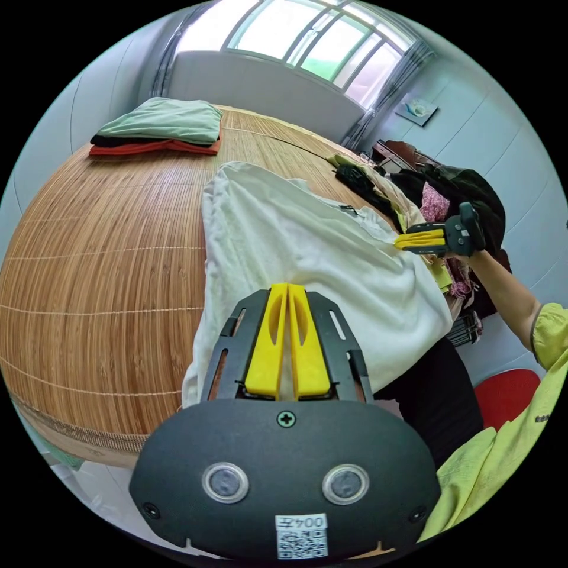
The camera is separated from point <193, 292> by 13 centimetres.
Point <260, 302> appears at a camera distance of 10 centimetres.
Point <235, 236> sits 17 centimetres from the camera.
The camera is separated from point <326, 347> by 8 centimetres.
